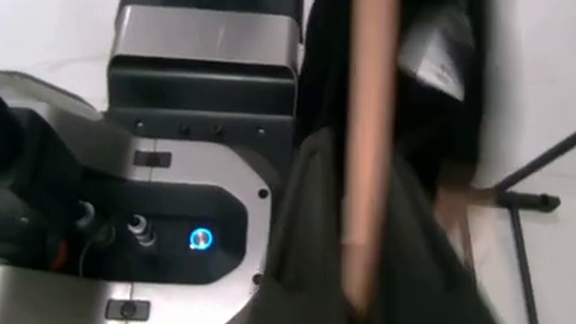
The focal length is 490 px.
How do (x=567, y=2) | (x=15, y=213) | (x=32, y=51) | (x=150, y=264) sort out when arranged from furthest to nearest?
1. (x=567, y=2)
2. (x=32, y=51)
3. (x=150, y=264)
4. (x=15, y=213)

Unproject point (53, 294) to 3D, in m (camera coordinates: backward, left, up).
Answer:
(-0.301, 0.143, -0.081)

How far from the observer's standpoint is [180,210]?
0.370 meters

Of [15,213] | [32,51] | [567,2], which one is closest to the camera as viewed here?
[15,213]

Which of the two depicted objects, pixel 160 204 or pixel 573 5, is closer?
pixel 160 204

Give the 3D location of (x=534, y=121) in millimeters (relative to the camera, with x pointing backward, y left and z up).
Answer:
(-1290, -664, 111)

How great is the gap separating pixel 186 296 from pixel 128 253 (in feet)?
0.176

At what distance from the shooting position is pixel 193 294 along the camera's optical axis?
1.098ft

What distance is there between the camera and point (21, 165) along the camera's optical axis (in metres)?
0.218

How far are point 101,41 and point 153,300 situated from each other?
92.4 cm

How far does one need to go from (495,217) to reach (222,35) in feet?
3.184

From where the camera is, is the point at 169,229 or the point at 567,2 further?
the point at 567,2

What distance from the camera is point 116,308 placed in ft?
1.082

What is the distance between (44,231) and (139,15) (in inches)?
7.46

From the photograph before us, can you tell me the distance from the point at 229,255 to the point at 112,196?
9.4 centimetres

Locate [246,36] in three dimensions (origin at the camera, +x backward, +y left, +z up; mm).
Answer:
(-387, 33, 100)

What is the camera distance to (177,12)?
390 mm

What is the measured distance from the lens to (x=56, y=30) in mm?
1102

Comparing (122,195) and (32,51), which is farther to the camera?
(32,51)

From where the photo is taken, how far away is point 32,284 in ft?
0.945

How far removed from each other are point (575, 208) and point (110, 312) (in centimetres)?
121.6

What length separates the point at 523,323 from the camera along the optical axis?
1061mm

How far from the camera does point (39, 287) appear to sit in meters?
0.292
